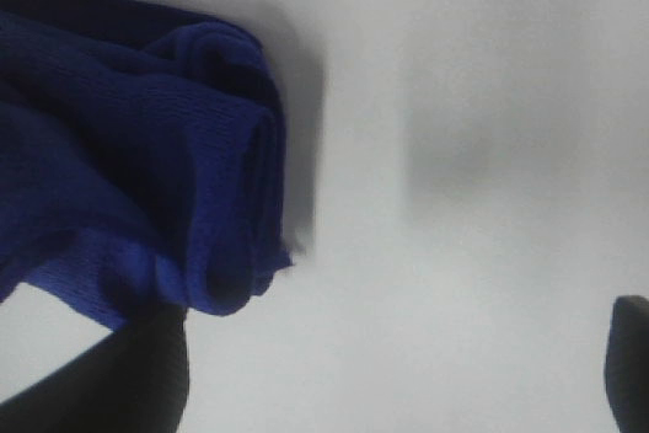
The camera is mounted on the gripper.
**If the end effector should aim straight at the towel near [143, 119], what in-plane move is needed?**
Left by 6.5 cm / up by 3.0 cm.

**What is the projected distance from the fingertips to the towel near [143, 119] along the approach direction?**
6.0 cm.

